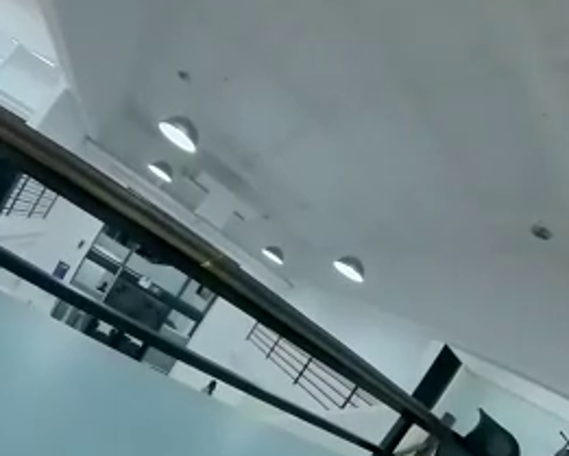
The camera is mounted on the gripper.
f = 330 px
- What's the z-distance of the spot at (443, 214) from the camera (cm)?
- 418.5 cm.
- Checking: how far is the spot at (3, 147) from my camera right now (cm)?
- 54.4 cm.
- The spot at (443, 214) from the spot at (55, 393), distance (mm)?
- 4532 mm.
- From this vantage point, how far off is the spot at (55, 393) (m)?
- 0.295 m.
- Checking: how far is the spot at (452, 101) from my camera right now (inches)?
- 120.6 in.
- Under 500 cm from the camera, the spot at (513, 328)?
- Yes.
